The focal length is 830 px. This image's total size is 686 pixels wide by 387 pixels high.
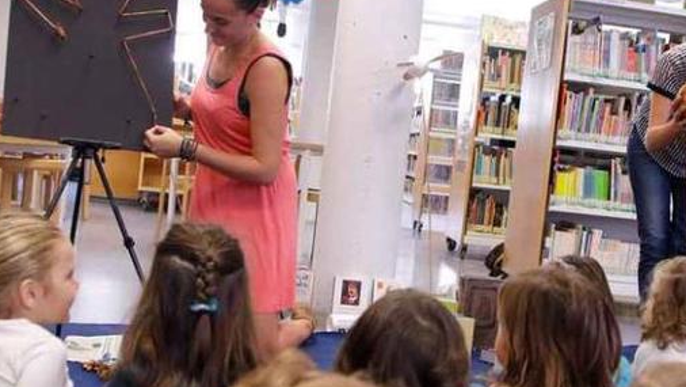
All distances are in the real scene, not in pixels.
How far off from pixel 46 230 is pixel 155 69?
3.03 ft

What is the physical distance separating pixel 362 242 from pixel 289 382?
3.01m

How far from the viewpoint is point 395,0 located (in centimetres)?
350

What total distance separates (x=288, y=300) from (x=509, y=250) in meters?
3.04

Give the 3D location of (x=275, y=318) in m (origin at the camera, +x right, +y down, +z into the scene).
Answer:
(-0.16, 0.30, 2.04)

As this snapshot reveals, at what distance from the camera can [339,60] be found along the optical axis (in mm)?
3574

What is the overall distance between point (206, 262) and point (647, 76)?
387cm

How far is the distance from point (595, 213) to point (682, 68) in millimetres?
2229

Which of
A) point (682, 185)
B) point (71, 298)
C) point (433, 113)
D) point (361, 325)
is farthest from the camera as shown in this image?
point (433, 113)

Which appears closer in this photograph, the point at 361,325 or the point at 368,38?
the point at 361,325

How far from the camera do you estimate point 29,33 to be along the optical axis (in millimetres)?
2490

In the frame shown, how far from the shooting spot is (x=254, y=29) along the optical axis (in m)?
1.95

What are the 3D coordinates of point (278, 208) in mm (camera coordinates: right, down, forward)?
(-152, 35, 2007)

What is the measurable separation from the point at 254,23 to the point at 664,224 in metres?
1.54

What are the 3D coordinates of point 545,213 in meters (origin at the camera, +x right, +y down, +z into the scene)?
(1.07, 0.11, 4.28)

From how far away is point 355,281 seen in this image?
12.0 ft

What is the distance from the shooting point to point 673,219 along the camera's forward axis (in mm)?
2695

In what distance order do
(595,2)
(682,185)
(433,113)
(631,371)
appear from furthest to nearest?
(433,113) > (595,2) > (682,185) > (631,371)

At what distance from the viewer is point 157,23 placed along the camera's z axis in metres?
2.55

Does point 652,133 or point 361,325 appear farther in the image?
point 652,133

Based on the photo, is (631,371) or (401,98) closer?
(631,371)

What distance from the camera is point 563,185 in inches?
187

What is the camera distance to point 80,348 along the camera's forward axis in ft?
9.84
